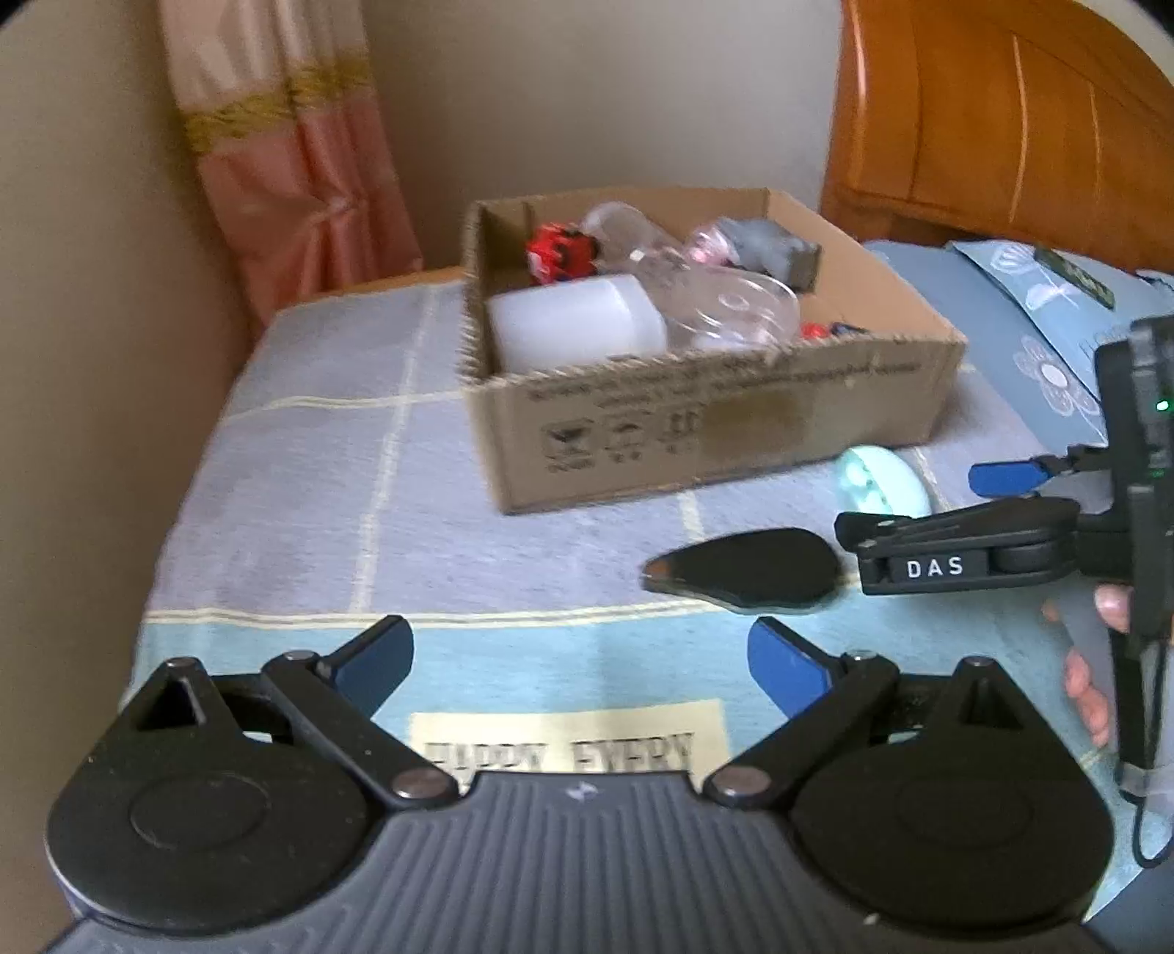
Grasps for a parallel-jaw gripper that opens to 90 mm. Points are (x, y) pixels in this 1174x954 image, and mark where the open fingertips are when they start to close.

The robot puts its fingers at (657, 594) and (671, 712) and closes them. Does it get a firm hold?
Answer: No

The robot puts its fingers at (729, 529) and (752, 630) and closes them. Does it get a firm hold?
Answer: Yes

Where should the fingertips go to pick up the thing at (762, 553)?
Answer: [[733, 528], [750, 625]]

